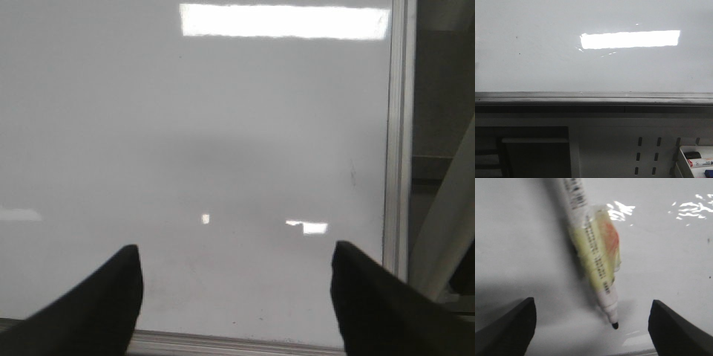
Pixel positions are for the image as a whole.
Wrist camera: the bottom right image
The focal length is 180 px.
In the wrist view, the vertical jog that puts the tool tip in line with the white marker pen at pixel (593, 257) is 3.5 centimeters up.
